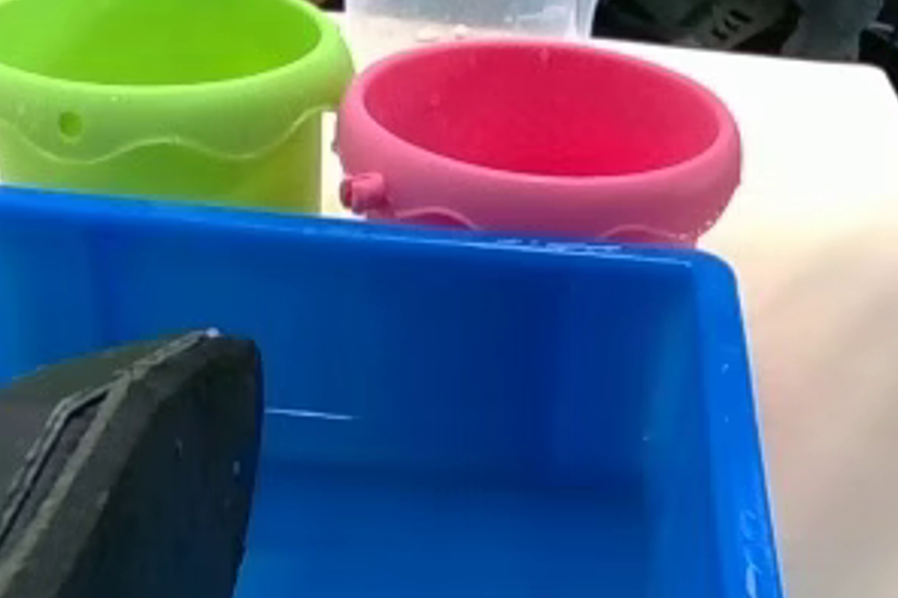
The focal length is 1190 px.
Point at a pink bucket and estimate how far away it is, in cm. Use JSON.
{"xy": [571, 141], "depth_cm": 38.3}
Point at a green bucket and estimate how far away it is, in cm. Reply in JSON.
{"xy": [213, 116], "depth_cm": 31.8}
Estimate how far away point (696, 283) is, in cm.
28.5
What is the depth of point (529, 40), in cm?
38.2
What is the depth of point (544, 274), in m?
0.29
